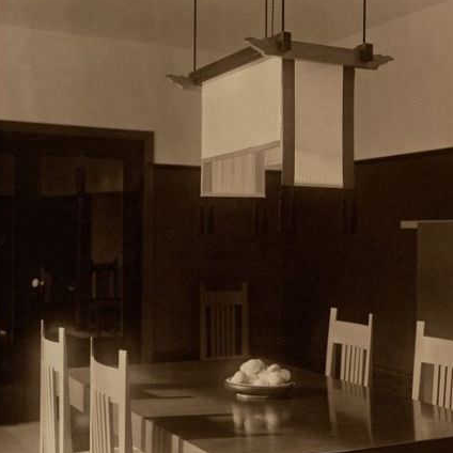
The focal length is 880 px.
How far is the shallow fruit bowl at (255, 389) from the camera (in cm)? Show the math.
Edges: (225, 387), (293, 388)
True span: about 27.5 cm
Span in pixels = sqrt((293 - 225)^2 + (388 - 387)^2) = 68 px
Distance = focal length * true span / span in pixels = 880 * 27.5 / 68 = 355.9 cm
